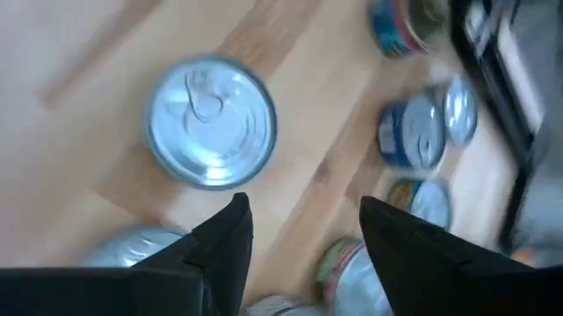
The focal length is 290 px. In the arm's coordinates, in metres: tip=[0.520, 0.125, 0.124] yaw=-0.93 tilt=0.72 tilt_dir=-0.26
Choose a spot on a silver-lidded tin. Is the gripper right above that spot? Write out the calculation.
Silver-lidded tin: at (212, 122)
Where the gripper would land: (207, 192)
Error right in the picture ≈ -0.010 m
Error up in the picture ≈ 0.046 m
Picture right, in the arm's axes = (cos(yaw), sin(yaw)) = (cos(-0.93), sin(-0.93)) = (0.598, -0.802)
Picture up, in the arm's axes = (-sin(yaw), cos(yaw)) = (0.802, 0.598)
Move = error right × picture right + error up × picture up = -0.010 × (0.598, -0.802) + 0.046 × (0.802, 0.598) = (0.031, 0.036) m
Target = tip + move = (0.520, 0.125) + (0.031, 0.036) = (0.551, 0.161) m
Distance to move = √(0.031² + 0.036²) = 0.048 m
Lined up (within 0.02 m)? 0.048 ≥ 0.02, so no
